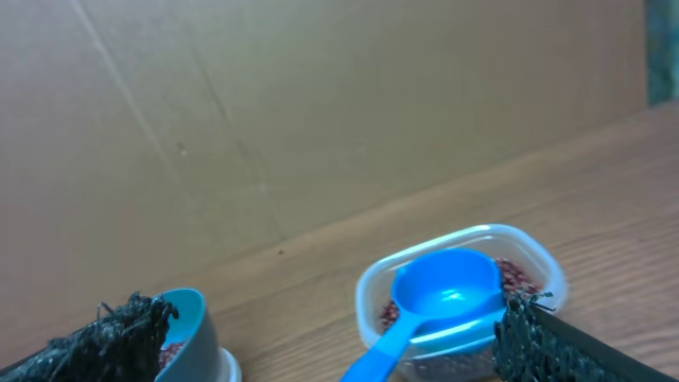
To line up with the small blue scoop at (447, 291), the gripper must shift right.
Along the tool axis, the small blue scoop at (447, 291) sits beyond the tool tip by 0.178 meters.
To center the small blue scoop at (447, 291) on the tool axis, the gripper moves 0.101 meters right and 0.146 meters down.
